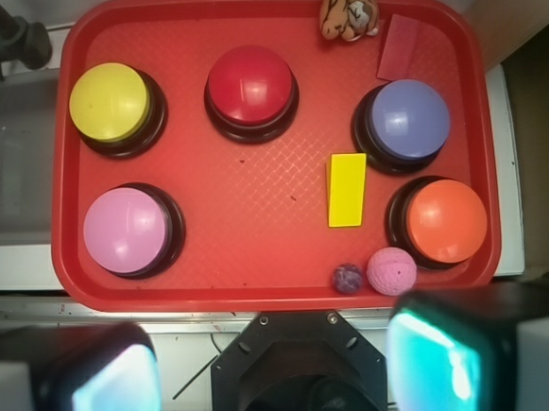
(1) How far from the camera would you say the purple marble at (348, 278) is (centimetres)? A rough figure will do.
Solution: approximately 26 centimetres
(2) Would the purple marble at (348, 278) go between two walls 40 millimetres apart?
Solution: yes
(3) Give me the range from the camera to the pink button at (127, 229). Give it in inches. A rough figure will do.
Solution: approximately 10 inches
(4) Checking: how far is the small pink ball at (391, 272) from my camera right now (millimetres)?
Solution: approximately 248 millimetres
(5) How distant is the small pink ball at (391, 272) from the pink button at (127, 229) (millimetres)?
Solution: approximately 214 millimetres
